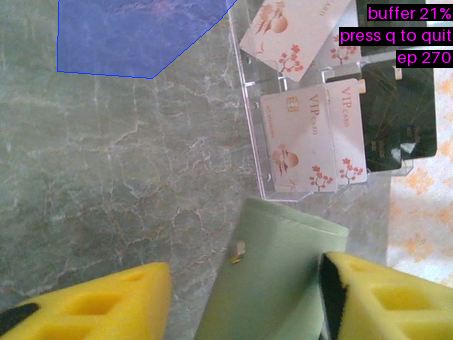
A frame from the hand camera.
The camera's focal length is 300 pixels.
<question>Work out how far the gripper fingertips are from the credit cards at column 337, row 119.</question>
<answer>Roughly 0.179 metres.</answer>
